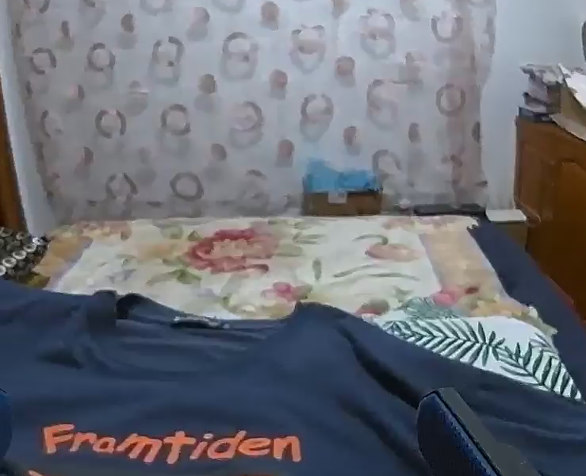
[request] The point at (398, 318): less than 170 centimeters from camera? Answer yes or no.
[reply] yes
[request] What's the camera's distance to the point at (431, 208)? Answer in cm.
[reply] Somewhere near 216.8 centimeters.
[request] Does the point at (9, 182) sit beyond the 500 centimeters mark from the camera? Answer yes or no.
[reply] no
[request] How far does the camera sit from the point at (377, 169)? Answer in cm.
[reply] Around 217.8 centimeters.
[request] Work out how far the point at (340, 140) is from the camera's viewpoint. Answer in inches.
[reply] Looks like 85.2 inches.
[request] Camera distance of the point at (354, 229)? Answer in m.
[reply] It's roughly 1.496 meters from the lens.
